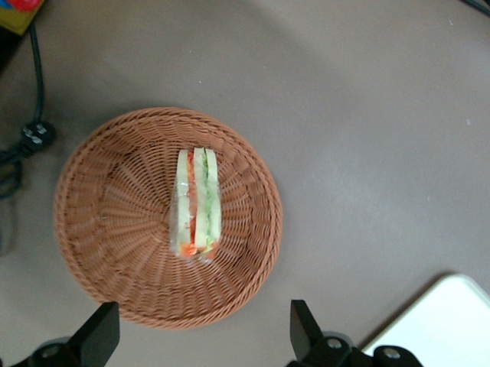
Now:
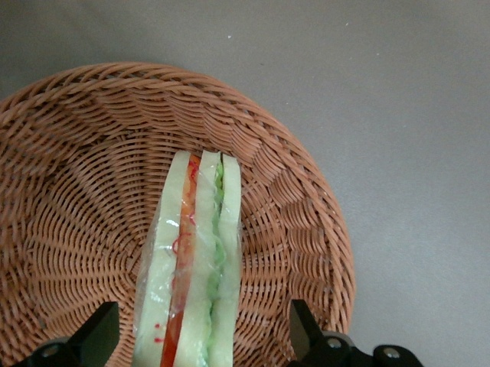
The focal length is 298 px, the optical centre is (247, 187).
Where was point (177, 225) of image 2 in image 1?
[187, 185]
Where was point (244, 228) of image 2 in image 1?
[222, 188]
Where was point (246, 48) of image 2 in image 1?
[210, 87]
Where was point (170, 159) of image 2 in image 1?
[176, 155]
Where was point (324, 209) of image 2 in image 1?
[260, 169]
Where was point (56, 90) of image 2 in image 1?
[116, 127]
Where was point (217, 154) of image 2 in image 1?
[202, 148]
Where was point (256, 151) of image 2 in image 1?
[222, 145]
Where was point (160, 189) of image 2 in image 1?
[173, 172]
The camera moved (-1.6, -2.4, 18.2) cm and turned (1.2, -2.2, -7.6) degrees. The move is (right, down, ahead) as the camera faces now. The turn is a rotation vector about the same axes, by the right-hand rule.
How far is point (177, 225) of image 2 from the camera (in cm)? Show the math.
Match in image 1: (187, 185)
Lens distortion: small
With the camera's turn undone = (187, 185) rotated by (-1.2, 2.2, 7.6) degrees = (199, 184)
Shift in y = 184 − 225 = -41 px
Pixels from centre = 184 − 187 = -3 px
Depth = (focal length × move down − pixels from centre × move ahead) / shift = (298 × (-2.4) − (-3) × 18.2) / (-41) = (-715.2 − (-54.6)) / (-41) = -660.6 / (-41) = 16.1 cm
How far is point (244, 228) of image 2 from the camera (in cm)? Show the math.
Match in image 1: (222, 188)
Lens distortion: small
With the camera's turn undone = (222, 188) rotated by (-1.2, 2.2, 7.6) degrees = (233, 192)
Shift in y = 192 − 228 = -36 px
Pixels from centre = 192 − 187 = 5 px
Depth = (focal length × move down − pixels from centre × move ahead) / shift = (298 × (-2.4) − 5 × 18.2) / (-36) = (-715.2 − 91) / (-36) = -806.2 / (-36) = 22.4 cm
